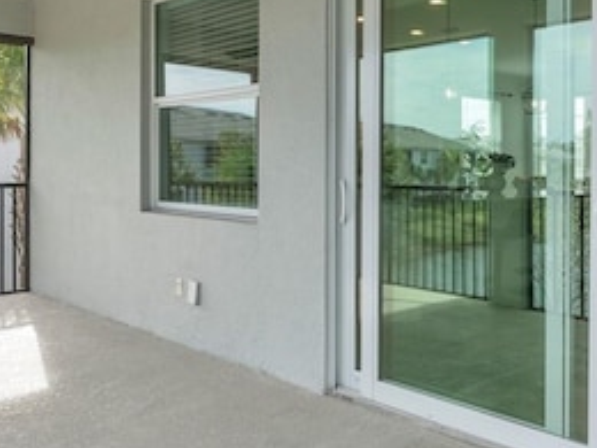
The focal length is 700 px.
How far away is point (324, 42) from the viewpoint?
10.5 feet

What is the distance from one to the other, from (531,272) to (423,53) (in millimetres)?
993

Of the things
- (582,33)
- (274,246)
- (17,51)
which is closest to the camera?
(582,33)

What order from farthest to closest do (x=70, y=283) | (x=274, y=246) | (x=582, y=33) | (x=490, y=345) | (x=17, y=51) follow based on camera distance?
(x=17, y=51) → (x=70, y=283) → (x=274, y=246) → (x=490, y=345) → (x=582, y=33)

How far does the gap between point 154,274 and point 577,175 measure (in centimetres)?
270

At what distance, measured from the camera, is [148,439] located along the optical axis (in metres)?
2.79

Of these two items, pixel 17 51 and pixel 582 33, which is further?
pixel 17 51

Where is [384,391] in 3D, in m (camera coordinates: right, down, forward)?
(0.37, 0.73, 3.18)

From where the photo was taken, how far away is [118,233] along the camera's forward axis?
184 inches

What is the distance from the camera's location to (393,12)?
3025 mm

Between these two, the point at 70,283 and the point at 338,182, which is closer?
the point at 338,182

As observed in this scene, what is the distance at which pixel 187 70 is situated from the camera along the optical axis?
4265mm

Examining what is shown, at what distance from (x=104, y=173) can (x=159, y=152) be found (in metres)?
0.53

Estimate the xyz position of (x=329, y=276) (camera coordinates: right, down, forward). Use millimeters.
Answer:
(138, 240, 3318)

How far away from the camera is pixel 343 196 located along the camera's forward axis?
127 inches

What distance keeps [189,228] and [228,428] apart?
4.79 ft

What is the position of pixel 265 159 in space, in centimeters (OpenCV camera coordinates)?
(-18, -34, 357)

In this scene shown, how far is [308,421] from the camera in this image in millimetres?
3020

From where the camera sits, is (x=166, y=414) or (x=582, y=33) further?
(x=166, y=414)

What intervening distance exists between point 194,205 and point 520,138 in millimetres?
2233

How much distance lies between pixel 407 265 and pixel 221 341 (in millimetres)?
1307

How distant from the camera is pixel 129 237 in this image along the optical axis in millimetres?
4578

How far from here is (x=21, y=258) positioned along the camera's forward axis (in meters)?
5.86
